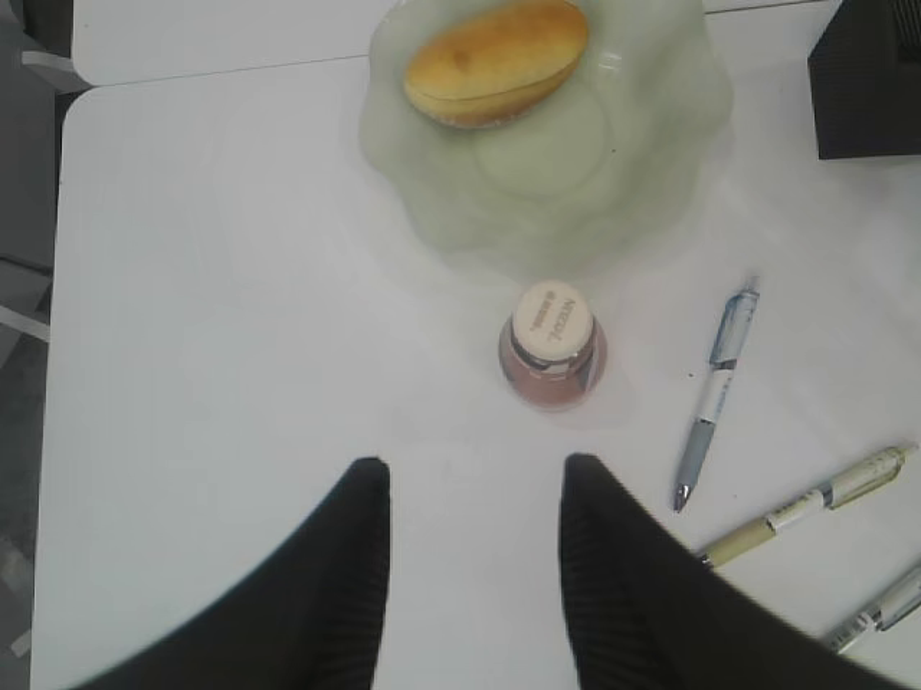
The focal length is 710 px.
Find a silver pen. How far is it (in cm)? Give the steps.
Pixel: (740, 308)
Endpoints: (677, 511), (748, 280)
Span in pixels = √((748 - 677)² + (511 - 280)²) = 242 px
Real span ≈ 14.6 cm
Distance = focal length · real span / span in pixels = 710 · 14.6 / 242 = 42.8 cm
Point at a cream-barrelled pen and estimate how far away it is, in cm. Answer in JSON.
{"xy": [881, 467], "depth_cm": 39.9}
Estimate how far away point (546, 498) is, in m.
0.426
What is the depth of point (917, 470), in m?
0.403
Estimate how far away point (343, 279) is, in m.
0.471
